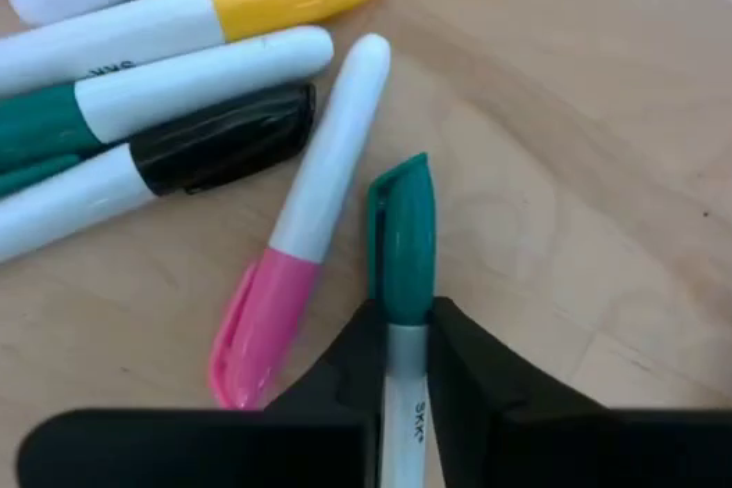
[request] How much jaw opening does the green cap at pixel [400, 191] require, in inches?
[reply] about 0.5 in
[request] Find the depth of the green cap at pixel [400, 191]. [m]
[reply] about 0.089 m
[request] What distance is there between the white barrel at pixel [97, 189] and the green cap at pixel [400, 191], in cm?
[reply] about 5.6 cm
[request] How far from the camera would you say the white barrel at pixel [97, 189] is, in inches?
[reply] about 3.2 in
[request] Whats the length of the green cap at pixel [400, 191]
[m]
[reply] about 0.032 m
